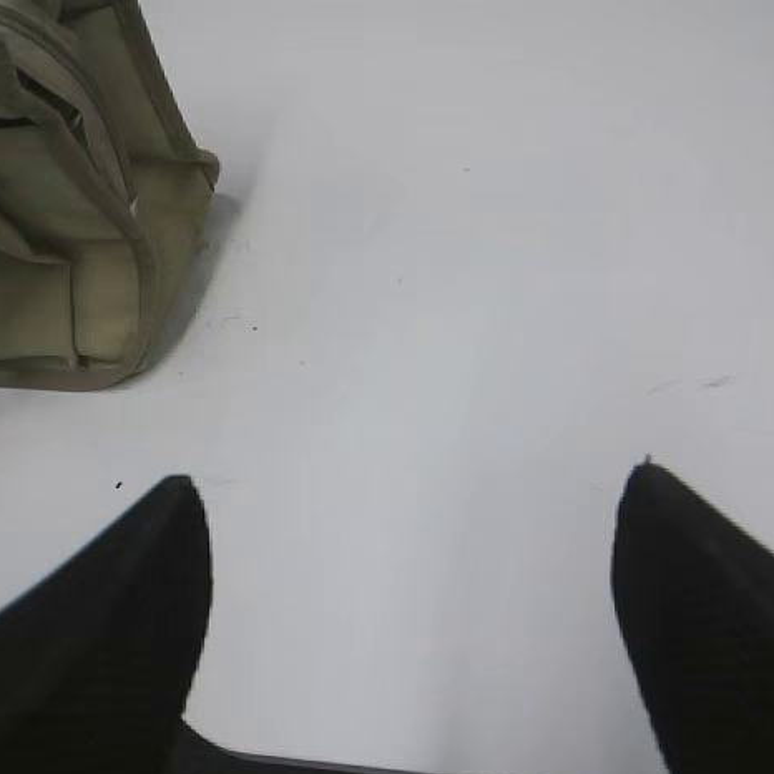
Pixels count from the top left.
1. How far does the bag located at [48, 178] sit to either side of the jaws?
146 millimetres left
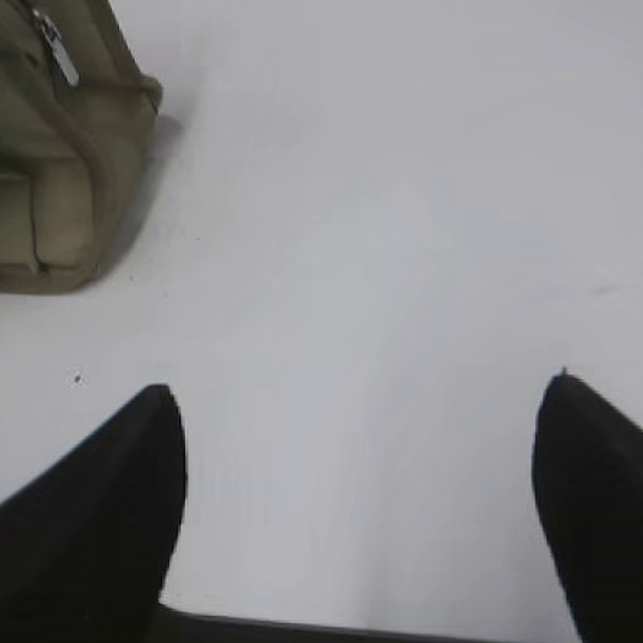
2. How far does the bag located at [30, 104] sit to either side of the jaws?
149 millimetres left
